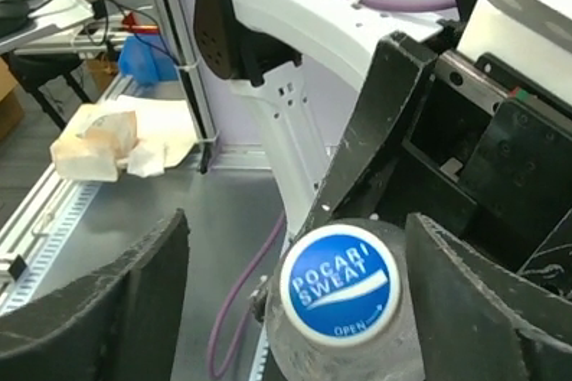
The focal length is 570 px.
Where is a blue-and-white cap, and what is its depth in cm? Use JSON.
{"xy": [339, 277], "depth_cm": 13.3}
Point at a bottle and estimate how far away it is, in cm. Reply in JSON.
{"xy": [339, 322], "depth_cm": 12.9}
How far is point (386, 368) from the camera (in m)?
0.159
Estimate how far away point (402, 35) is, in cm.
20.7
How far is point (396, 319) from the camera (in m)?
0.129
